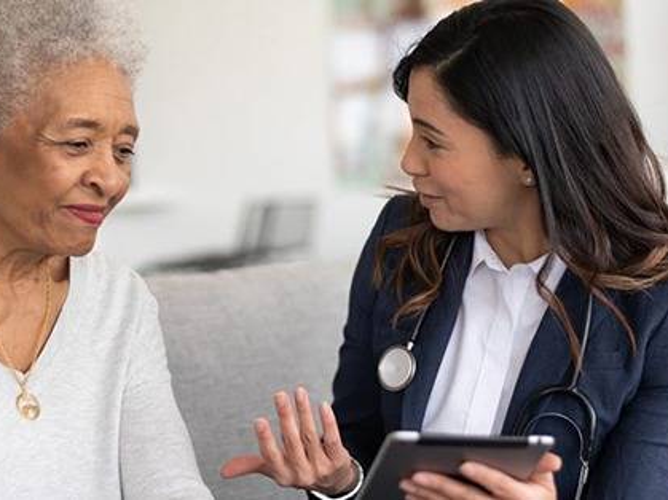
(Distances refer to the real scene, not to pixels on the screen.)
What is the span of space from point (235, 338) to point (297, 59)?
4.49 meters

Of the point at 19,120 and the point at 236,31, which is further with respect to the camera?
the point at 236,31

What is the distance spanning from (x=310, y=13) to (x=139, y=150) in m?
1.01

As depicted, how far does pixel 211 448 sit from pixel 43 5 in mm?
861

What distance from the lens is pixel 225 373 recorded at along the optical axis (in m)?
2.37

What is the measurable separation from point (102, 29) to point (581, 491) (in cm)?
86

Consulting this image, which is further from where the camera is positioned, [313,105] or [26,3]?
[313,105]

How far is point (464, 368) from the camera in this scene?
207cm

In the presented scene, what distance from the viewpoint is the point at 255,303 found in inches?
97.8

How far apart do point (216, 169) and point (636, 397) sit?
5052mm

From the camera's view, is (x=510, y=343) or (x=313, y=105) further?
(x=313, y=105)

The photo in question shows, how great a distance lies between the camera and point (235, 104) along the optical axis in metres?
6.84

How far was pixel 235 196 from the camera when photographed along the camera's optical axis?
691 centimetres

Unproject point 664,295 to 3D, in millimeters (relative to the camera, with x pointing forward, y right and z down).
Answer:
(1959, 430, 59)

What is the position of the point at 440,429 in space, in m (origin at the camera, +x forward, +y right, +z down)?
(2.07, 0.15, 0.25)

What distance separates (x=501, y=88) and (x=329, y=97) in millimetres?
4921

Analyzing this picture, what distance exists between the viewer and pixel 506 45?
1958 millimetres

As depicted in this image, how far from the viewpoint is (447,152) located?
195cm

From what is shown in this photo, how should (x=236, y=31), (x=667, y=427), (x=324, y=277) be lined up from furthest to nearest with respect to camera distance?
(x=236, y=31)
(x=324, y=277)
(x=667, y=427)

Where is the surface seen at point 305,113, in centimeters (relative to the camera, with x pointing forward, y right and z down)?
(682, -13, -62)

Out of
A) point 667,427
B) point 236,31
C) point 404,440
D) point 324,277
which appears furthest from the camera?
point 236,31

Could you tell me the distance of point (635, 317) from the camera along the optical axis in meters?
1.98

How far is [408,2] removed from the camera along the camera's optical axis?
677 cm
